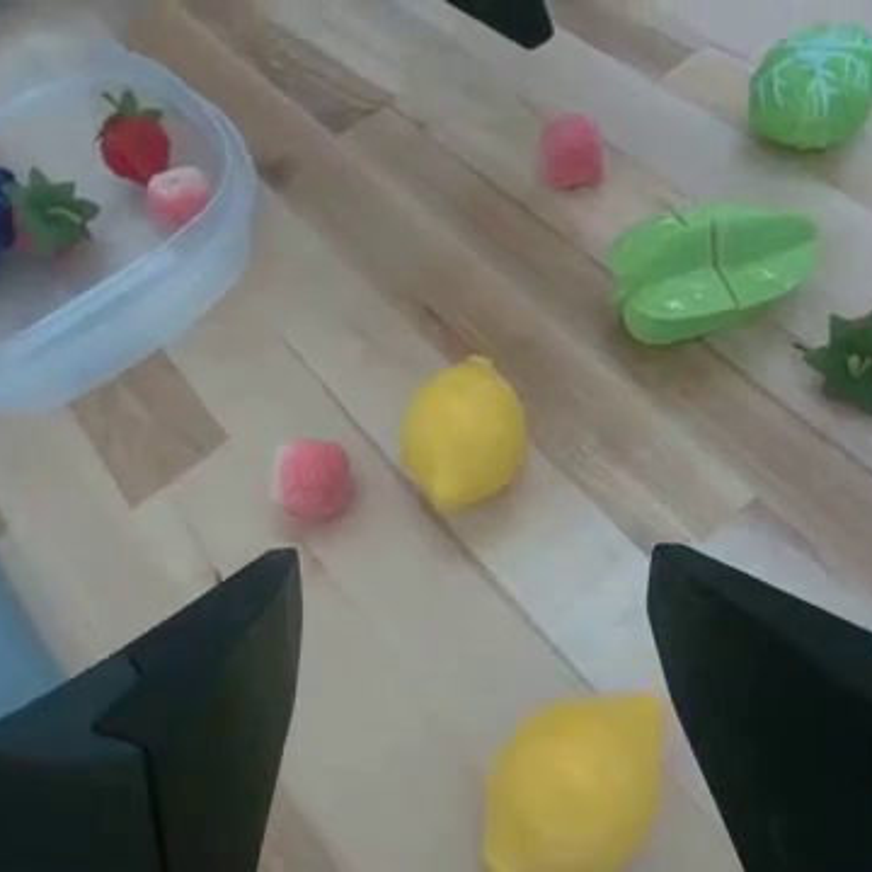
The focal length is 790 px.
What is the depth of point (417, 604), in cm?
26.8
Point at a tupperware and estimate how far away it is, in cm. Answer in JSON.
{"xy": [148, 270], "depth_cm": 31.3}
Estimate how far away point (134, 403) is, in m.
0.330
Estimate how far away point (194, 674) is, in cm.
6.9
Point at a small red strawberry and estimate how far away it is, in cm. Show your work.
Pixel: (134, 136)
Edges: (122, 93), (145, 183)
Size in the image = √((145 − 122)² + (183 − 93)²) = 93 px
Physical size ≈ 4.3 cm
Distance from the camera = focal length × physical size ÷ size in the image = 790 × 4.3 ÷ 93 = 36.5 cm
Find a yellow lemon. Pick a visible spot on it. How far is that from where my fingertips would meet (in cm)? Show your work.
Where the fingertips would meet: at (480, 574), depth ≈ 10.9 cm
Yellow lemon: at (466, 432), depth ≈ 25.7 cm
Ahead = object depth − fingertip depth = 25.7 − 10.9 = 14.8 cm
Right of the fingertips ≈ 1.0 cm
Down from the fingertips ≈ -2.1 cm
Total distance = √(ahead² + right² + down²) = √(14.8² + 1.0² + (-2.1)²) = 15.0 cm
